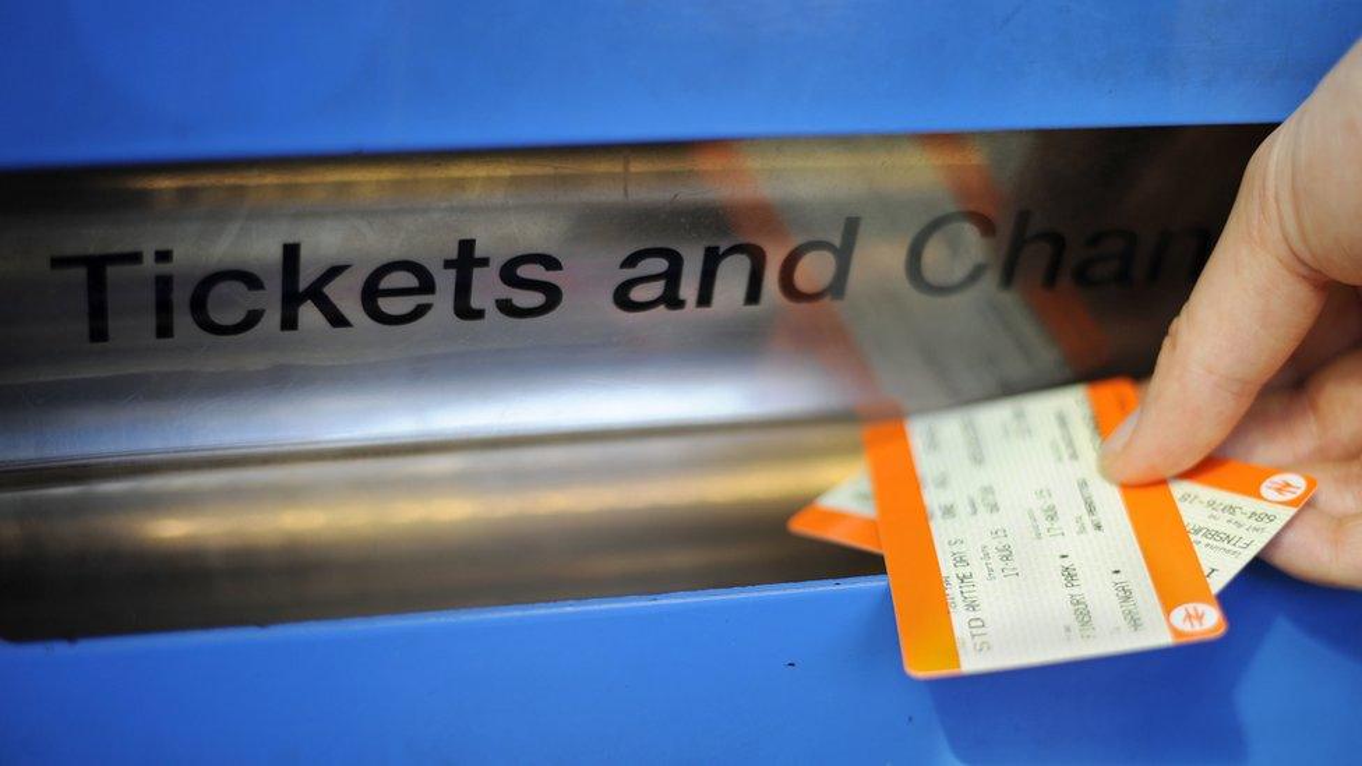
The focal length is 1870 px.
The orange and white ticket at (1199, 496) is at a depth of 330 mm.
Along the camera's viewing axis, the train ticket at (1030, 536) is 330 mm out.
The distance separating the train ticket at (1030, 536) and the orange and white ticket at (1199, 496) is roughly 31 mm.
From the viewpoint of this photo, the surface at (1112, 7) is 307 mm away.
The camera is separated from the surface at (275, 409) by 349 mm.
